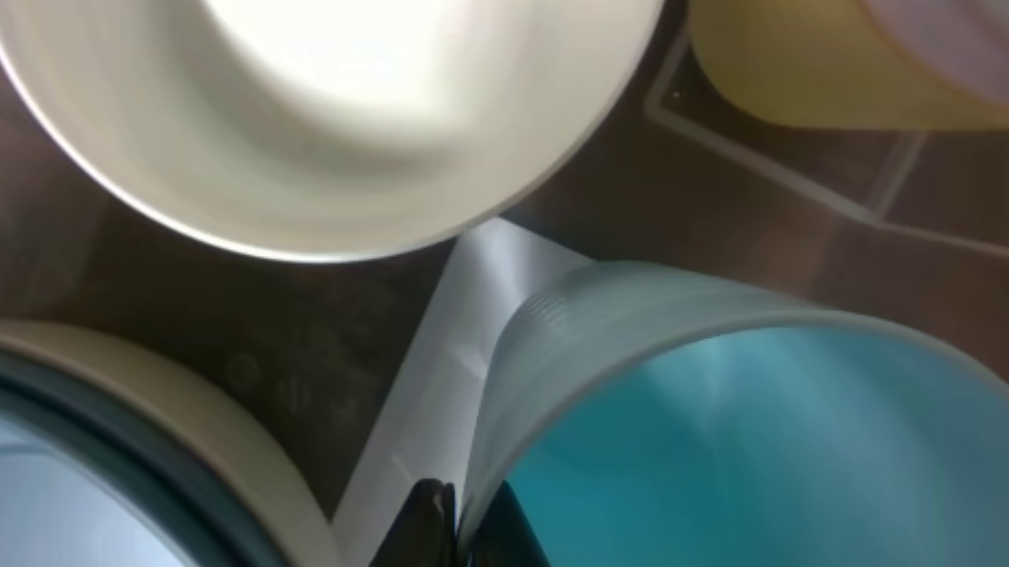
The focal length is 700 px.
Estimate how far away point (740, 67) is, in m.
0.154
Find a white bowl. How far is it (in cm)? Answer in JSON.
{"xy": [300, 156], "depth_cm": 15.8}
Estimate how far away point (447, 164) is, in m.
0.156
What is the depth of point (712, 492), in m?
0.157
